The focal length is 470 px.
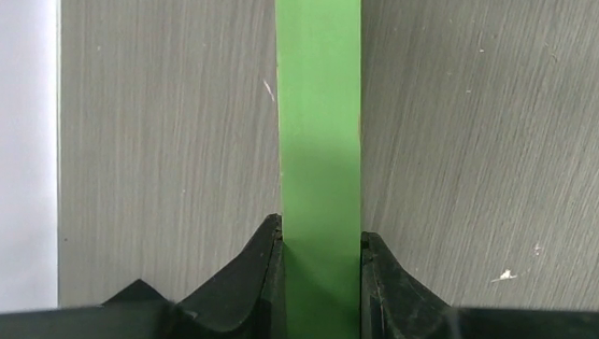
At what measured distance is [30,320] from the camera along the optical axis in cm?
3.5

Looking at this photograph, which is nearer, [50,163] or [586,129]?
[586,129]

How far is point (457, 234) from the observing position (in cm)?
41.6

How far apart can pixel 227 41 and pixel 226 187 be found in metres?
0.162

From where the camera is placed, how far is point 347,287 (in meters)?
0.117

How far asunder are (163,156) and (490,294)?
1.322 feet

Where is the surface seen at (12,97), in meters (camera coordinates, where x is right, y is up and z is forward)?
(-0.369, 0.093, 0.633)

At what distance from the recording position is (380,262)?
10.7 centimetres

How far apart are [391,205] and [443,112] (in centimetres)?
10.2

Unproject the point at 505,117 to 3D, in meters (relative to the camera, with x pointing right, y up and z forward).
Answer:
(0.174, 0.043, 0.377)

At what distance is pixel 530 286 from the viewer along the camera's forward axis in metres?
0.391

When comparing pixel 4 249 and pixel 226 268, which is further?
pixel 4 249

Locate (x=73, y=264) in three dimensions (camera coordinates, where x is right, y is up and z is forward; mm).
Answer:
(-335, -142, 719)

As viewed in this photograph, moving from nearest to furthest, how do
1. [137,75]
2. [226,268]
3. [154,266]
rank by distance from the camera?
[226,268] → [137,75] → [154,266]

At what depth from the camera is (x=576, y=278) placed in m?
0.370

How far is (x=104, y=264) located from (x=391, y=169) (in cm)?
45.8

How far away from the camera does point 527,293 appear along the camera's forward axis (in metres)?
0.393

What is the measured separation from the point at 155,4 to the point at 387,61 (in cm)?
28.7

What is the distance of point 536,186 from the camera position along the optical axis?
0.375 meters

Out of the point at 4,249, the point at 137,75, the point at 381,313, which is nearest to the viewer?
the point at 381,313

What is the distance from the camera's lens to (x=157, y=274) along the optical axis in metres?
0.631

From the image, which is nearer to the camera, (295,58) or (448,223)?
(295,58)

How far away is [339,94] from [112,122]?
0.566m
